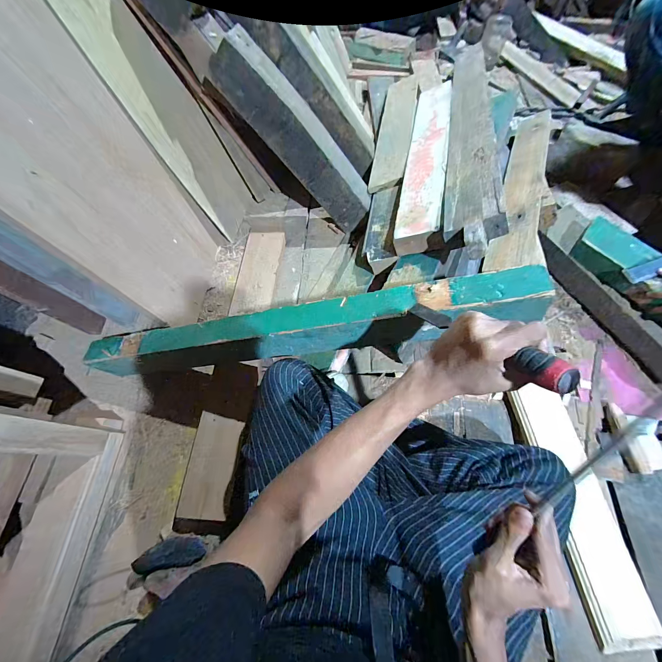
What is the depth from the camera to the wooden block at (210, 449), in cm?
64.8
